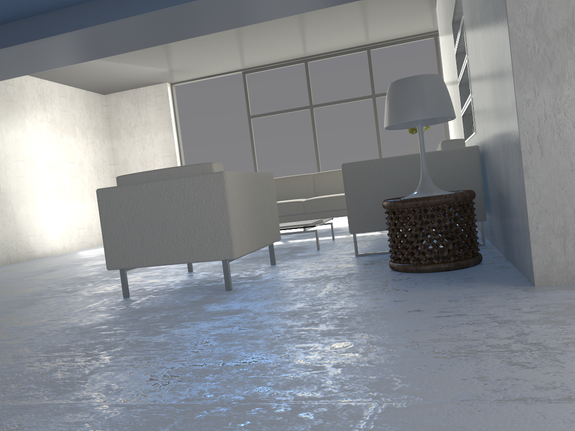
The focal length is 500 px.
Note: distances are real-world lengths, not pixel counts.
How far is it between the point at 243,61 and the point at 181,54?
3.46ft

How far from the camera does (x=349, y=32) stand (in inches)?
264

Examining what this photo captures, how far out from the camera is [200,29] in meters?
0.79

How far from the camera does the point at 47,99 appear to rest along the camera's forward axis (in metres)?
7.17

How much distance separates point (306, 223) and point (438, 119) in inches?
68.8

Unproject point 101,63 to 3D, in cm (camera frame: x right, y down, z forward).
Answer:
(-251, -205, 674)

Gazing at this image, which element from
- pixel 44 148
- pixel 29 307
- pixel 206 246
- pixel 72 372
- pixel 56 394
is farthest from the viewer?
pixel 44 148

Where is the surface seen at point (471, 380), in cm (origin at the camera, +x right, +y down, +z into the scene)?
(39, 35, 106)

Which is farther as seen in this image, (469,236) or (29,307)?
(29,307)

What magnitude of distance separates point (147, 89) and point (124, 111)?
0.55 m

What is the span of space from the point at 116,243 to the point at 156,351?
1.20 m

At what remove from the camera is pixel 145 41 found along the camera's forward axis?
82 cm

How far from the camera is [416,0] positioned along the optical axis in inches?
229

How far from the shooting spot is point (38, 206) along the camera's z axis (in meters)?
6.78

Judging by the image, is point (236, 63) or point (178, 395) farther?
point (236, 63)

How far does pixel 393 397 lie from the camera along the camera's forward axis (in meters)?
1.03

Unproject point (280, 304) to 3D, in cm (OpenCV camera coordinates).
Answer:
(-3, 36, 203)

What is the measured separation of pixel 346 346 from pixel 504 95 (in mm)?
1264

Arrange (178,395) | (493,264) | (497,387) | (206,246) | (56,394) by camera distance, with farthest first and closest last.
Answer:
(206,246) → (493,264) → (56,394) → (178,395) → (497,387)

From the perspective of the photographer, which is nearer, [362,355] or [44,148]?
[362,355]

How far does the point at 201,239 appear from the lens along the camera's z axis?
250 centimetres

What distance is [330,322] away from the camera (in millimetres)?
1662

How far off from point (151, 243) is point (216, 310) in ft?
2.31
